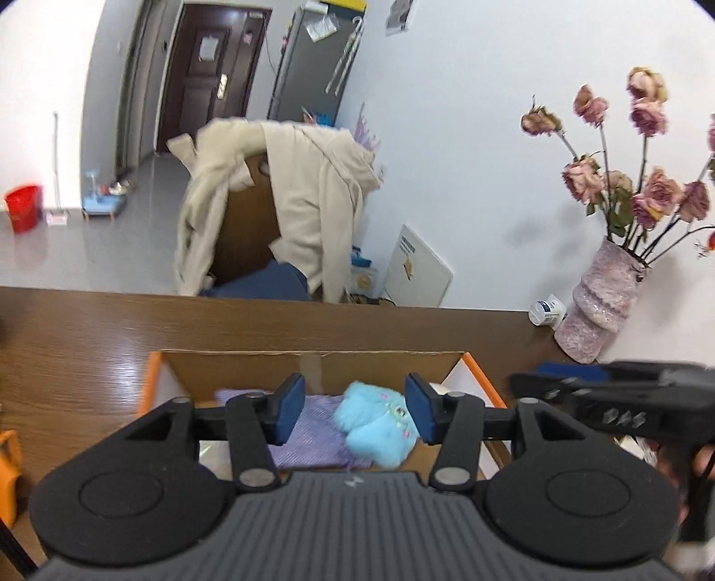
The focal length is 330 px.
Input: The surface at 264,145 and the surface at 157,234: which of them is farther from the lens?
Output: the surface at 157,234
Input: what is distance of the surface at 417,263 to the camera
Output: 128.0 cm
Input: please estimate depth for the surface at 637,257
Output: 42.5 cm
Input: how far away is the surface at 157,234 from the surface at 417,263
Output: 171.2 cm
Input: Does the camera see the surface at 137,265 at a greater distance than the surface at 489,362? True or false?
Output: true
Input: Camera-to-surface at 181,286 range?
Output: 89.5 cm
